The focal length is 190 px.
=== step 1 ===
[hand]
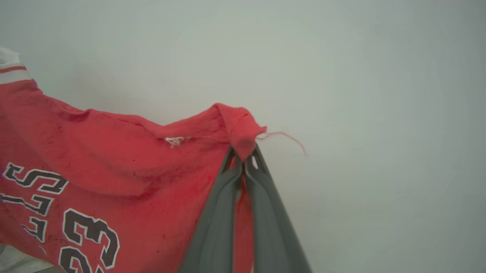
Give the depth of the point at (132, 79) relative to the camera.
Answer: 29.8 cm
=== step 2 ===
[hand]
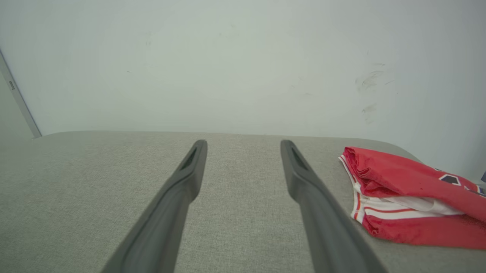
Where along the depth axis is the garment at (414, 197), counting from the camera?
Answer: 23.8 cm
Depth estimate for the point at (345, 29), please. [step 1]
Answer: 27.4 cm
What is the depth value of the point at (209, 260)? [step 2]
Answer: 20.5 cm
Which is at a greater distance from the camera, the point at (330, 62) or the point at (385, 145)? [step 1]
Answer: the point at (330, 62)
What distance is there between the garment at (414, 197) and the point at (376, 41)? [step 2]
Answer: 50.2 cm
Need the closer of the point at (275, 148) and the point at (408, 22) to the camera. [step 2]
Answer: the point at (275, 148)
